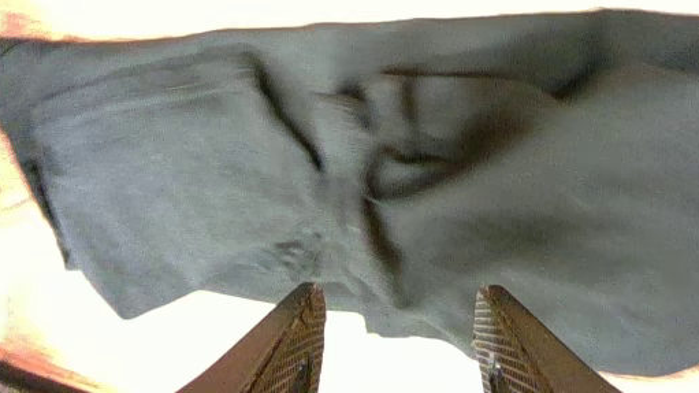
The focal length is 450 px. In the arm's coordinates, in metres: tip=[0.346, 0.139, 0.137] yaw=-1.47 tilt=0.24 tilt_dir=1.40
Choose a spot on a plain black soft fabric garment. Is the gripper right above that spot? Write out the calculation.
Plain black soft fabric garment: pixel (412, 160)
Where the gripper would land: (464, 117)
Error right in the image ~ -0.027 m
Error up in the image ~ -0.026 m
Image right, in the arm's axes = (cos(yaw), sin(yaw)) = (cos(-1.47), sin(-1.47)) = (0.101, -0.995)
Image up, in the arm's axes = (-sin(yaw), cos(yaw)) = (0.995, 0.101)
Move = error right * image right + error up * image up = -0.027 * (0.101, -0.995) + (-0.026) * (0.995, 0.101) = (-0.029, 0.024) m
Goal = tip + move = (0.346, 0.139) + (-0.029, 0.024) = (0.317, 0.163) m
Length of the move = sqrt((-0.029)**2 + 0.024**2) = 0.038 m
Lined up (within 0.02 m)? 0.038 >= 0.02, so no
